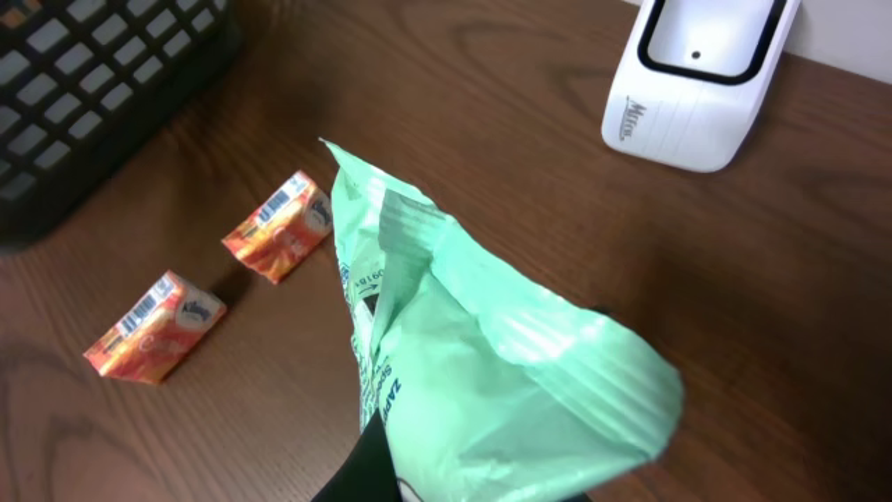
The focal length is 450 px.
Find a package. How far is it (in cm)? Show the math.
Location: (156, 333)
Opposite edges: (132, 310), (180, 357)
Apparent span = √((180 − 132)² + (357 − 310)²) = 67 px
Real span ≈ 4.8 cm
Distance from the camera = focal length × real span ÷ apparent span = 450 × 4.8 ÷ 67 = 32.2 cm
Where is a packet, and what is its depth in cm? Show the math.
Location: (271, 243)
Opposite edges: (246, 265), (323, 194)
Apparent span = √((323 − 246)² + (265 − 194)²) = 105 px
Real span ≈ 7.2 cm
Distance from the camera = focal length × real span ÷ apparent span = 450 × 7.2 ÷ 105 = 30.9 cm
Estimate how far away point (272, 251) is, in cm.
32.0
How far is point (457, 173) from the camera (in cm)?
36.1
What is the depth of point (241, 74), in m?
0.46
